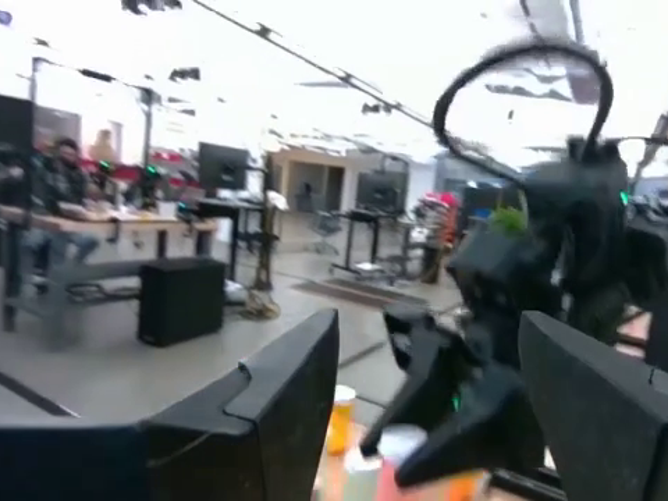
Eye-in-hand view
What forward advance puts the fingertips level with the white cap @ (x=398, y=437)? Use m. Tell me briefly. -> Approx. 0.102 meters.
Would you say the end effector should go up or down, in its camera view, to point directly at the white cap @ (x=398, y=437)? Tell me briefly. -> Looks like down.
